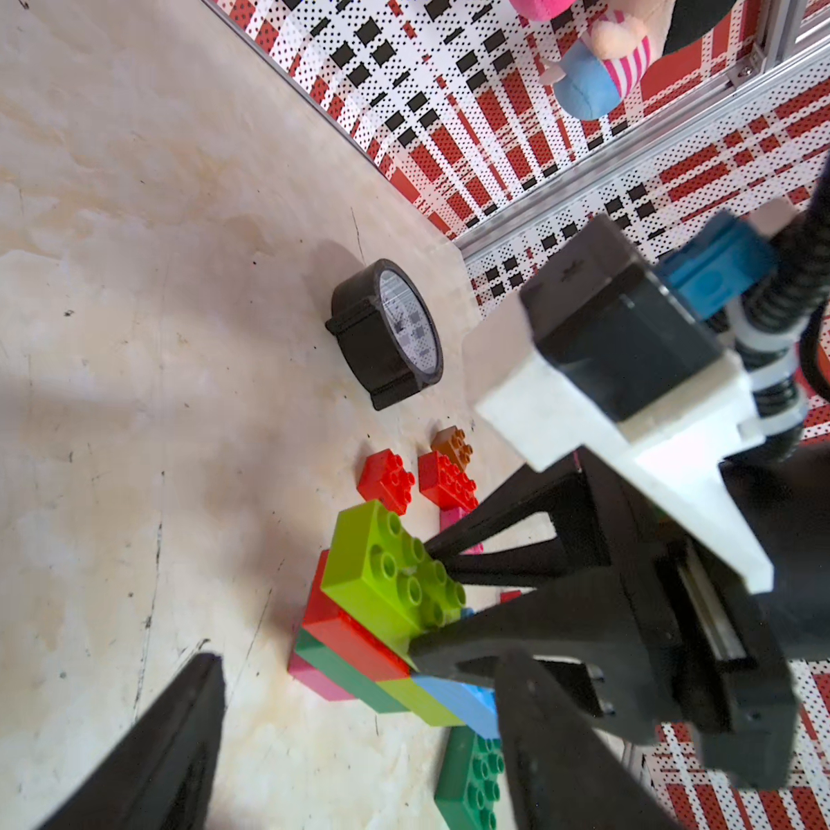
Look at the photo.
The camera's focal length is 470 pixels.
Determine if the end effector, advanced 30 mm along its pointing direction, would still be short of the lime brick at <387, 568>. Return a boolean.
true
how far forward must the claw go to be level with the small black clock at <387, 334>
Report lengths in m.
roughly 0.262 m
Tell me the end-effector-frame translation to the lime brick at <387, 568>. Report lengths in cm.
1.1 cm to the right, 3.7 cm down, 6.6 cm forward
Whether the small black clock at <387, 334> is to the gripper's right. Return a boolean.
true
